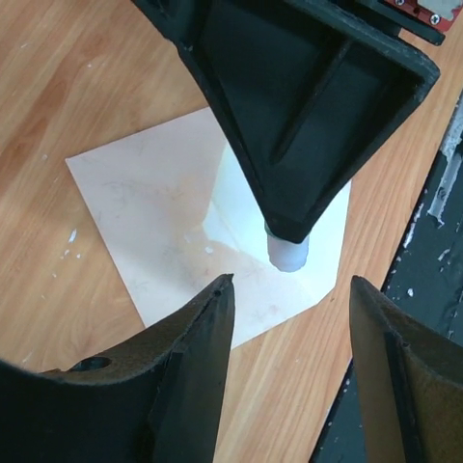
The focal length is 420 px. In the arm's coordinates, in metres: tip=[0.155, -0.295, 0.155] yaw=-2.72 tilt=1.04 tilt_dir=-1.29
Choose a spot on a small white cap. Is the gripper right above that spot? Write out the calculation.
Small white cap: at (285, 253)
Spot straight below the gripper: (241, 286)
Gap right in the picture ≈ 0.001 m
Gap up in the picture ≈ 0.013 m
Picture right, in the arm's axes = (cos(yaw), sin(yaw)) = (cos(-2.72), sin(-2.72)) = (-0.912, -0.409)
Picture up, in the arm's axes = (-sin(yaw), cos(yaw)) = (0.409, -0.912)
Move = gap right * picture right + gap up * picture up = 0.001 * (-0.912, -0.409) + 0.013 * (0.409, -0.912) = (0.004, -0.012) m
Goal = tip + move = (0.155, -0.295) + (0.004, -0.012) = (0.159, -0.307) m
Length of the move = sqrt(0.004^2 + (-0.012)^2) = 0.013 m
Lined up (within 0.02 m)? 0.013 < 0.02, so yes
